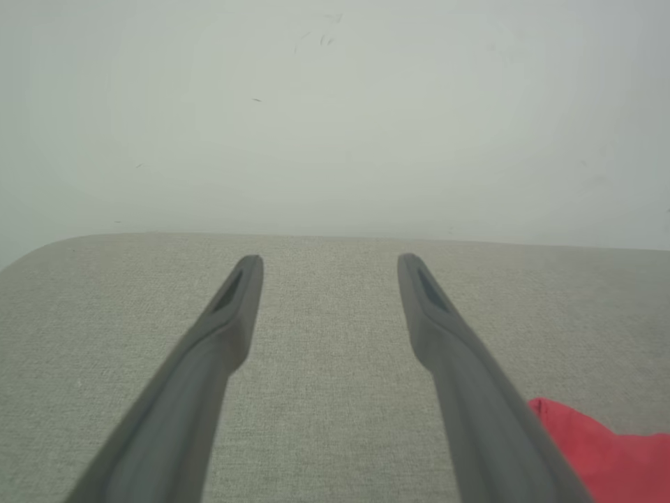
How much farther point [265, 48] is than point [25, 435] from the camera: 11.4 inches.
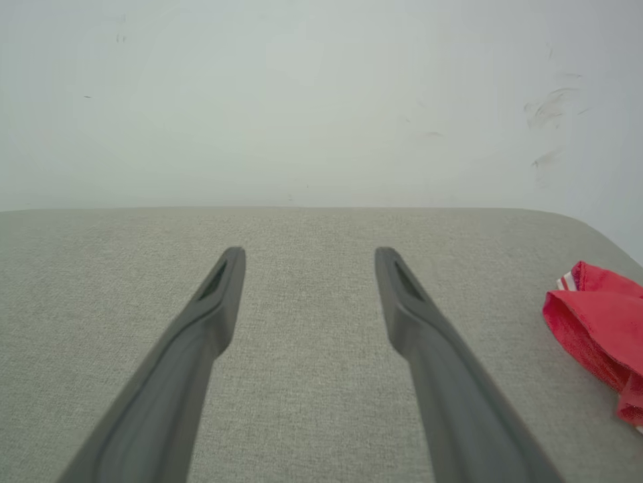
How much farther point [621, 218] is than point [442, 416] from the camera: 22.6 inches.
